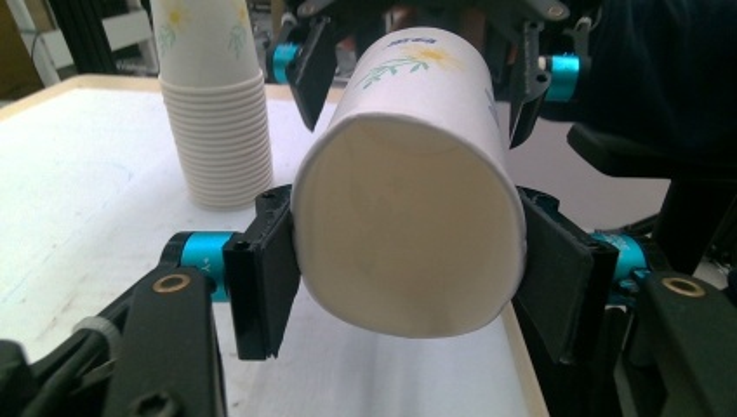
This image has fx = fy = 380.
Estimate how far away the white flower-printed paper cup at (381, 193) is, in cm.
8.4
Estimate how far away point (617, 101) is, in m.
0.249
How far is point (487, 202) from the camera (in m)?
0.081
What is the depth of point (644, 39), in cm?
22.7
